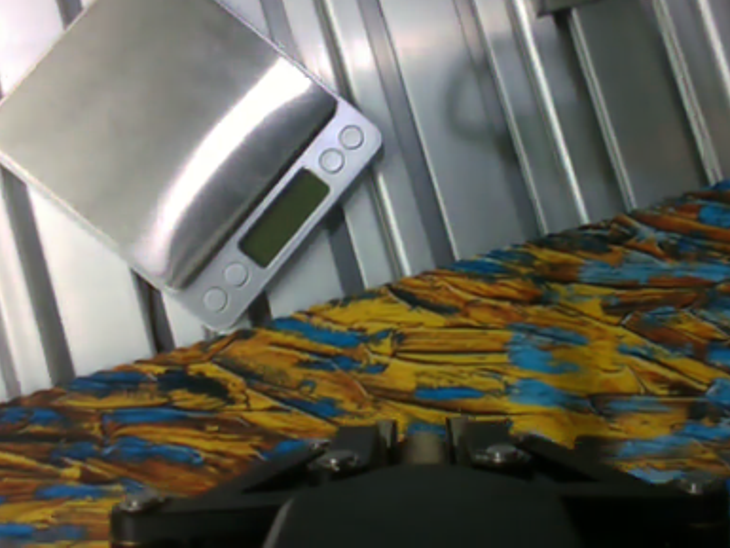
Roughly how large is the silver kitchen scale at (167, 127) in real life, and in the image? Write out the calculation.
Real size ≈ 12.1 cm
Edges: (59, 41), (304, 236)
Size in the image = √((304 - 59)² + (236 - 41)²) = 313 px
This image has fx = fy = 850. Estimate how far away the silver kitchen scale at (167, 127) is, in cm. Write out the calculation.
Depth = focal length · real size / size in the image = 850 · 12.1 / 313 = 32.9 cm
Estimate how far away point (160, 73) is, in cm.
33.6
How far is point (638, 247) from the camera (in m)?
0.361
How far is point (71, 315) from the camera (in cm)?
34.1
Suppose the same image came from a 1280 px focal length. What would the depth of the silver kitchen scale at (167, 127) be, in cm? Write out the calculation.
Depth = focal length · real size / size in the image = 1280 · 12.1 / 313 = 49.5 cm
